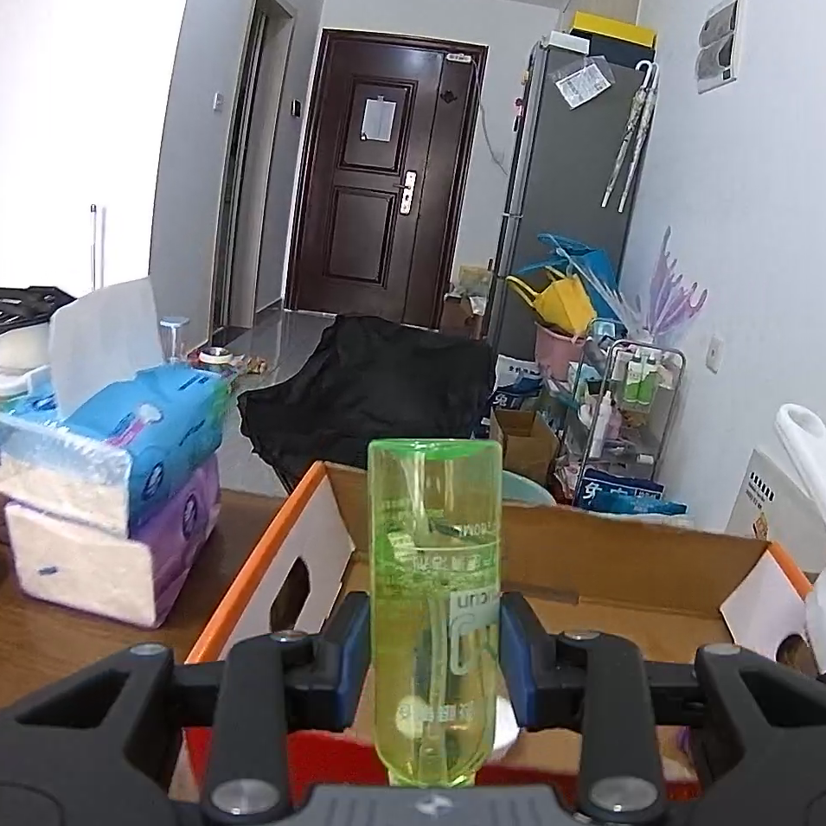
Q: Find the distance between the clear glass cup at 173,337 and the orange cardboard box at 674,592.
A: approximately 262.5 centimeters
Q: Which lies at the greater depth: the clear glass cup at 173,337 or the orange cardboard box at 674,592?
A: the clear glass cup
